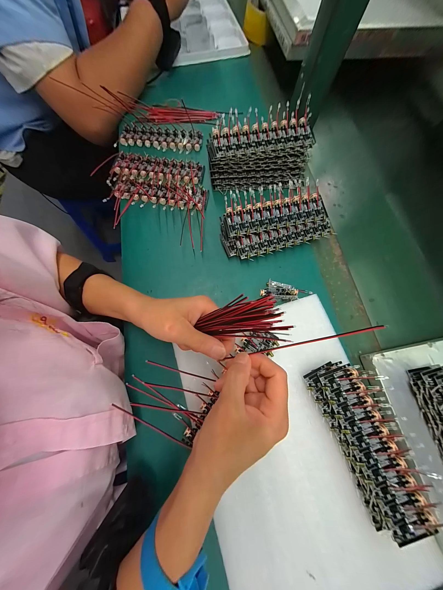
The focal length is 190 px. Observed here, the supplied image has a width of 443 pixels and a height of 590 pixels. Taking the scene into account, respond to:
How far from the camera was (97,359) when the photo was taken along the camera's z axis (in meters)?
0.199

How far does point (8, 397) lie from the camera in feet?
0.448

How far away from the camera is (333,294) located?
0.966 ft

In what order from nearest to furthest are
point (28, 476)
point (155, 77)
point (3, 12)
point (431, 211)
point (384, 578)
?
point (28, 476) < point (384, 578) < point (3, 12) < point (155, 77) < point (431, 211)

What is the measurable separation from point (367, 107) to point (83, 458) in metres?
0.889

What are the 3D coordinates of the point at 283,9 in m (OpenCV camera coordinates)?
(0.176, -0.819, 0.545)

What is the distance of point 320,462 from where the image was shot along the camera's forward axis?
0.219 meters

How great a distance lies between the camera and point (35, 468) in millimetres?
151

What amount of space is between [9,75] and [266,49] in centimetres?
59.1

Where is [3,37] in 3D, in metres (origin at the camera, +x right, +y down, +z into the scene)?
(-0.323, -0.381, 0.281)

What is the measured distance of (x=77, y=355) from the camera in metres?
0.185

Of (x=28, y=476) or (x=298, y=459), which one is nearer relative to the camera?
(x=28, y=476)

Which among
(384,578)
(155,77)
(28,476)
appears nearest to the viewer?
(28,476)

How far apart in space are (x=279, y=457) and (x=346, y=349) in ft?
0.541

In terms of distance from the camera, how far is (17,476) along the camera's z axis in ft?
0.470

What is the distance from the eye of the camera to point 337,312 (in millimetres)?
287

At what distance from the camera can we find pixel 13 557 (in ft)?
0.406

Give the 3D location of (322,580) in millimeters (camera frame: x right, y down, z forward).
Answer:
(101, 285, 190)

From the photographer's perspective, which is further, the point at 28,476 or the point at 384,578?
the point at 384,578

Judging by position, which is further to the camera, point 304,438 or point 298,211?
point 298,211

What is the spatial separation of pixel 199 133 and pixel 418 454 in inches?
23.19

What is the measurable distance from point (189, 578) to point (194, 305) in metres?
0.190

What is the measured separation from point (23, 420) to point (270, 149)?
425 mm
